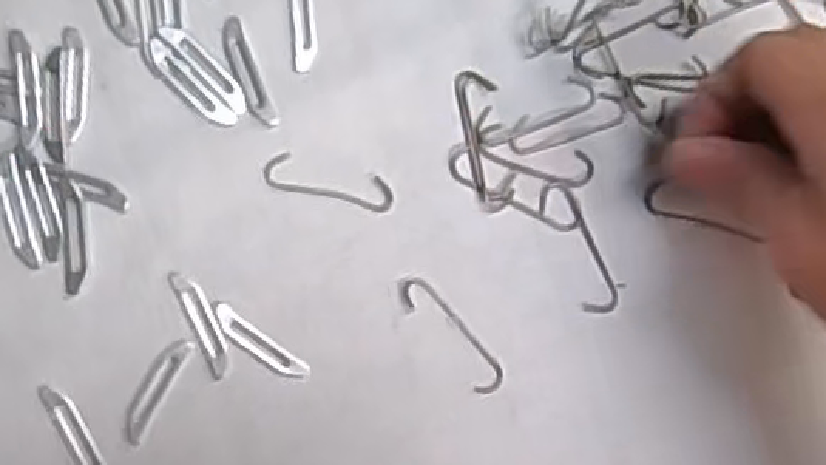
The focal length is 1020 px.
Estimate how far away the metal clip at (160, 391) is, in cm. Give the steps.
Endpoints: (187, 339), (125, 440)
Actual size ~ 3.5 cm
Size in pixels = sqrt((187 - 125)**2 + (440 - 339)**2) = 119 px
Depth = focal length * actual size / size in pixels = 1020 * 3.5 / 119 = 30.0 cm
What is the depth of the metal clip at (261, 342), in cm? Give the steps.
Endpoints: (215, 305), (308, 376)
Actual size ~ 3.5 cm
Size in pixels = sqrt((308 - 215)**2 + (376 - 305)**2) = 117 px
Depth = focal length * actual size / size in pixels = 1020 * 3.5 / 117 = 30.5 cm
